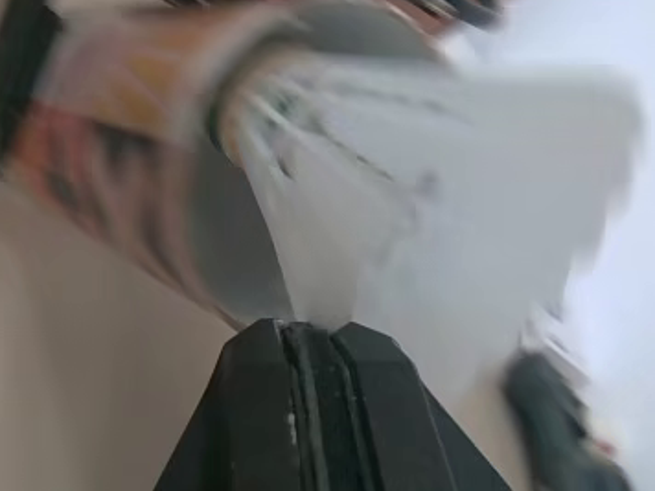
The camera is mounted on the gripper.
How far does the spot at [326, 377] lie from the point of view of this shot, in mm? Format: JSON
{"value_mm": 74}
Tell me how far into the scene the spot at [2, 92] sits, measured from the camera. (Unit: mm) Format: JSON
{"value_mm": 203}
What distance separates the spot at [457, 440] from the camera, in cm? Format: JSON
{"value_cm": 7.0}
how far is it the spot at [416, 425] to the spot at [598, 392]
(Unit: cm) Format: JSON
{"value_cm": 70.6}
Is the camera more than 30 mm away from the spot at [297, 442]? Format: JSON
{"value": true}
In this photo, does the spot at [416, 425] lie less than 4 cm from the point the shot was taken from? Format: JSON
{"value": false}
